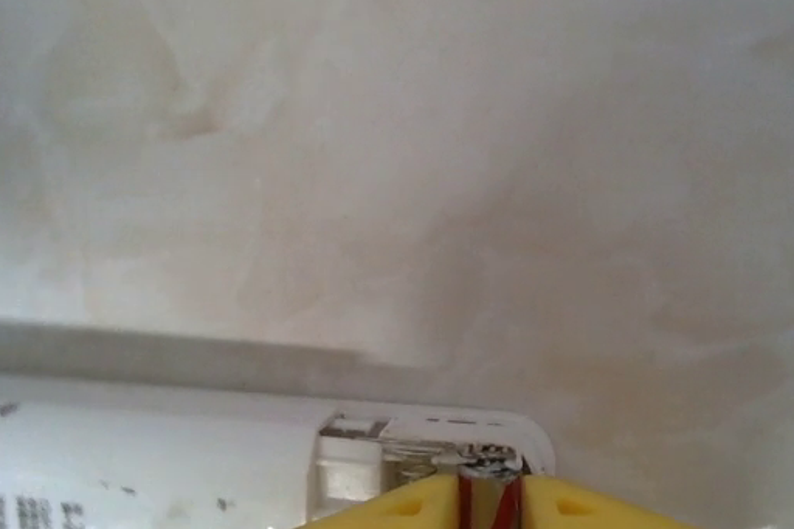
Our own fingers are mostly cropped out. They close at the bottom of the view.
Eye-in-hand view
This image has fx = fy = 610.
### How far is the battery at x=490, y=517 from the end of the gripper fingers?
0.004 meters

